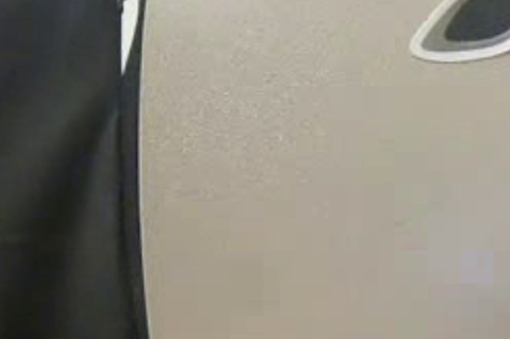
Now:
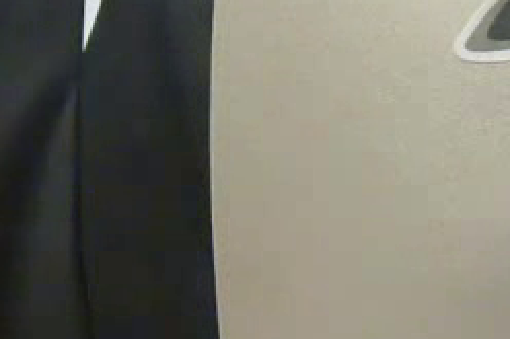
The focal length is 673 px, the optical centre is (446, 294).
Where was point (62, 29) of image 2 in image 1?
[102, 52]
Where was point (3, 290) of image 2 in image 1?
[53, 297]
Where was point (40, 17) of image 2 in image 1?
[80, 40]
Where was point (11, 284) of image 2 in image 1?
[61, 291]
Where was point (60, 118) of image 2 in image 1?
[104, 133]
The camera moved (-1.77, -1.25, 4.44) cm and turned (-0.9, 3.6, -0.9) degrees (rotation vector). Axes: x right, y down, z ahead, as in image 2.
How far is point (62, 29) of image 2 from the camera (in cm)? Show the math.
Match in image 1: (102, 52)
Lens distortion: too large to triangulate
Depth ≈ 90.6 cm
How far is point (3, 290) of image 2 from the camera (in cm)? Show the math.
Match in image 1: (53, 297)
Lens distortion: too large to triangulate
Depth ≈ 81.5 cm
